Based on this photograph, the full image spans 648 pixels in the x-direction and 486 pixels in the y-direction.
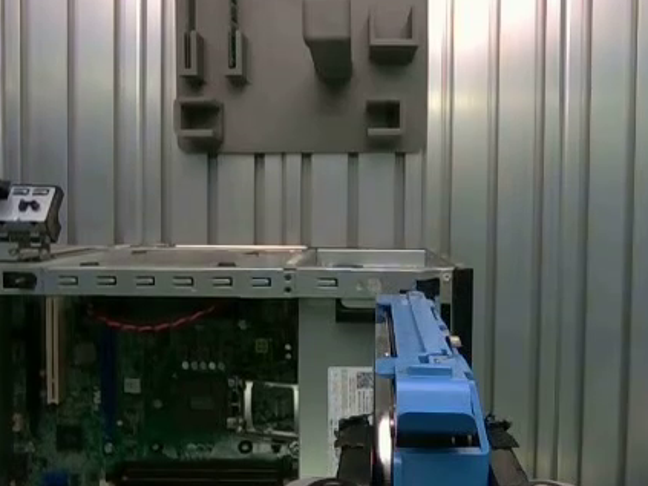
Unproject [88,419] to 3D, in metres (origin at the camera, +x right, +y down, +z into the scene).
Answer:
(-0.194, 0.146, 0.521)

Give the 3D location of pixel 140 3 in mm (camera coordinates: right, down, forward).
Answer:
(-154, -202, 517)

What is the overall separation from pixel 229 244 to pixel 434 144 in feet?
0.64

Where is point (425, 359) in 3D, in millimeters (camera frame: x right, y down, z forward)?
(26, 30, 156)

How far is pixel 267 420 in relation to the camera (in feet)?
1.67

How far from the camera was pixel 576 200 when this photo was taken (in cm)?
50.2

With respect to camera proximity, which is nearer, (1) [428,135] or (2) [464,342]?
(2) [464,342]

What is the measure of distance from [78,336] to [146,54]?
241 millimetres

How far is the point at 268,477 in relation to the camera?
51.2 cm

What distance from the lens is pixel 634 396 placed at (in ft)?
1.67

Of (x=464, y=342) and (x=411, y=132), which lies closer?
(x=464, y=342)

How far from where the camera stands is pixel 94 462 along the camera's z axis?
523mm

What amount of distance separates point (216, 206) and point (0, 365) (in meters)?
0.21

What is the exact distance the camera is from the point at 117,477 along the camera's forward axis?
1.708 feet

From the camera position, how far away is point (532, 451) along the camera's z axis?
0.52m

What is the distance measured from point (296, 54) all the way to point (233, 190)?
0.13 m

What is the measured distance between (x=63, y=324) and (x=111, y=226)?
8.8 centimetres

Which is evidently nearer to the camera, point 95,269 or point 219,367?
point 95,269

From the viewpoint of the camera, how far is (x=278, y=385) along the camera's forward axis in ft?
1.65

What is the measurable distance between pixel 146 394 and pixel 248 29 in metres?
0.31

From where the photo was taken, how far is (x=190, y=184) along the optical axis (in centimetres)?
52.3
